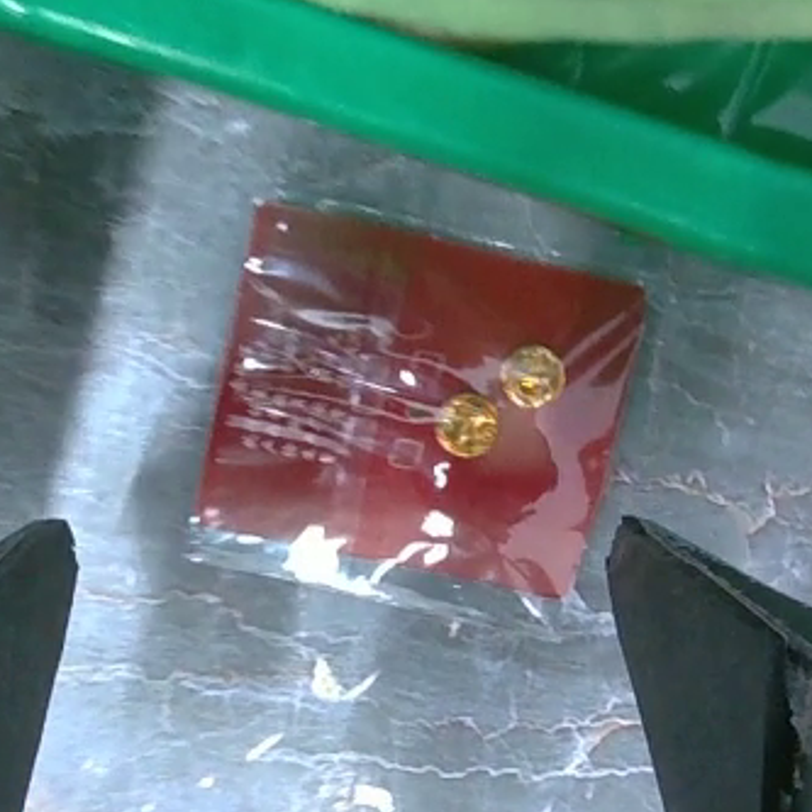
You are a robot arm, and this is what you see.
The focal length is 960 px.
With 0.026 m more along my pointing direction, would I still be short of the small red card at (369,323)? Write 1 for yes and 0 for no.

1

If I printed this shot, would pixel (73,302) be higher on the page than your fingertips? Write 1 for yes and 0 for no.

1

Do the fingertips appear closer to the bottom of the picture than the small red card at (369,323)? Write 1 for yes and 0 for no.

1

